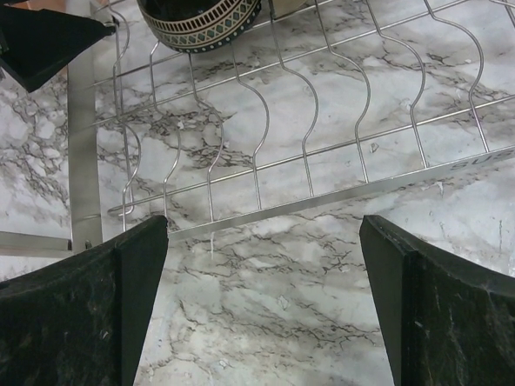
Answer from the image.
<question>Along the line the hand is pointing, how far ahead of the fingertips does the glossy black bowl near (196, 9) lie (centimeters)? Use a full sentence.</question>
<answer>Depth-wise, along the approach, the glossy black bowl lies in front of the fingers by 18.0 cm.</answer>
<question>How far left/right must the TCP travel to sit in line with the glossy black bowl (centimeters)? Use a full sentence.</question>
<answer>In the left-right direction, the glossy black bowl is displaced from the claw by 5.3 cm to the left.</answer>
